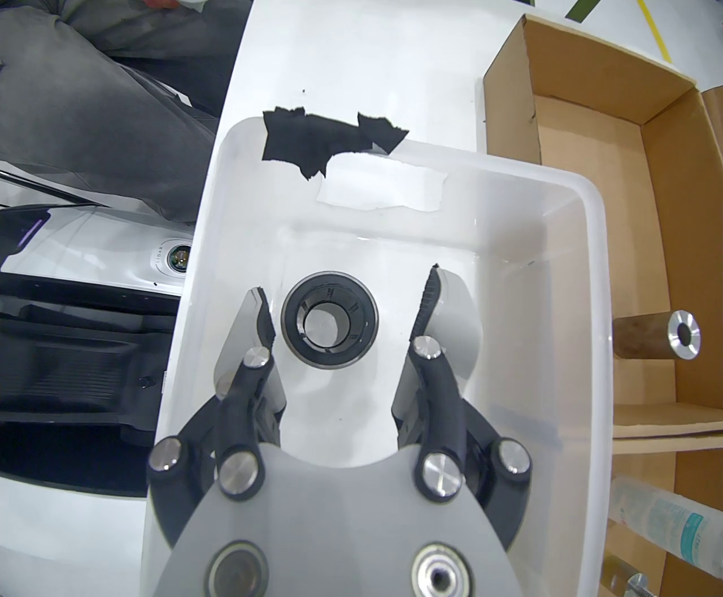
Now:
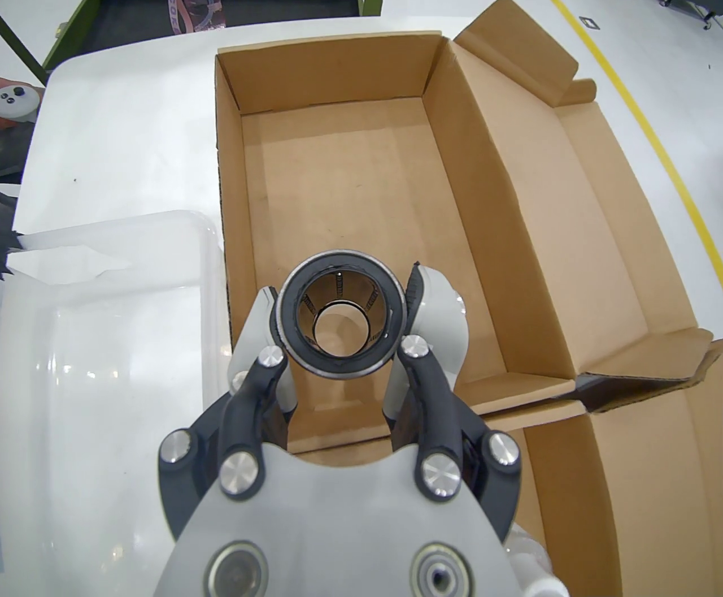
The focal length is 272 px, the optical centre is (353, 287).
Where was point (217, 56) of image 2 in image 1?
[523, 21]
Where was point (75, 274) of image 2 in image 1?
[371, 196]
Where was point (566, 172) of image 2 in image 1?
out of view
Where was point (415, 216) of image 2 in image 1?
[630, 237]
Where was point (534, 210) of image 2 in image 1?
out of view
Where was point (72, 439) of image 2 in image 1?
[286, 368]
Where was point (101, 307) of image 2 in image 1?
[334, 235]
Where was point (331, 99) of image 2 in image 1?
[573, 98]
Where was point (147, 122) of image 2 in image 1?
[389, 55]
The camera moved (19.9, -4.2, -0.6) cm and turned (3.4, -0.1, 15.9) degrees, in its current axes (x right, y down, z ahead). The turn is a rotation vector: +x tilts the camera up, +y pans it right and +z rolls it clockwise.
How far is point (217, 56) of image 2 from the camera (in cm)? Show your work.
Match in image 1: (523, 21)
Lens distortion: too large to triangulate
Depth by eye: about 22.5 cm
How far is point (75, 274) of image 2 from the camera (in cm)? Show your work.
Match in image 1: (371, 196)
Lens distortion: too large to triangulate
Depth by eye: about 18.8 cm
